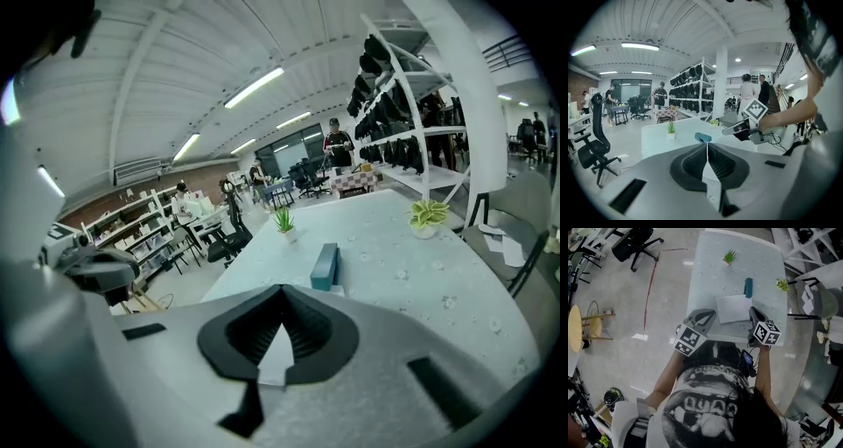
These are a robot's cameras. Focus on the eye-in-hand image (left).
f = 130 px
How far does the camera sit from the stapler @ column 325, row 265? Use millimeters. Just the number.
205
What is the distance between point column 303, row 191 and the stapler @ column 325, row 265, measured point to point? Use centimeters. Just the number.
483.3
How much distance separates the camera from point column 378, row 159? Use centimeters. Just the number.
145.8
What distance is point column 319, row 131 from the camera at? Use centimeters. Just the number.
435.3
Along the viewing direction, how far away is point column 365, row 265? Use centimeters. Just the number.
23.1
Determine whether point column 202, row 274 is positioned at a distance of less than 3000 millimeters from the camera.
yes
